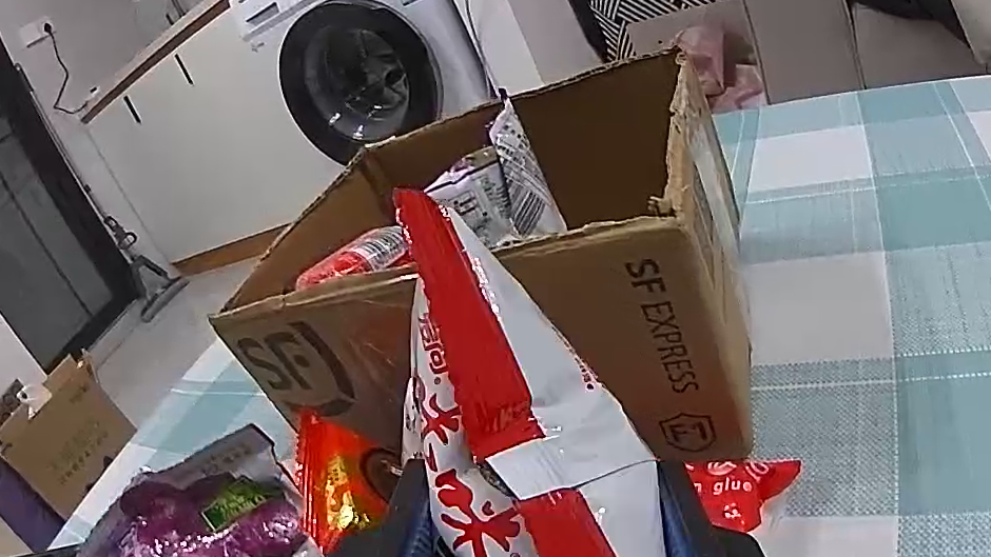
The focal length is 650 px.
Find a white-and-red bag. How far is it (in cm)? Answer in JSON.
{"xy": [563, 550], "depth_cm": 9.9}
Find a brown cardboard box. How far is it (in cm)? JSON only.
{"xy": [65, 445], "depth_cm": 131.5}
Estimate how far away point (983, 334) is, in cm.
23.3
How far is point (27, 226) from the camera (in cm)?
213.7
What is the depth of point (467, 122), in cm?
35.8
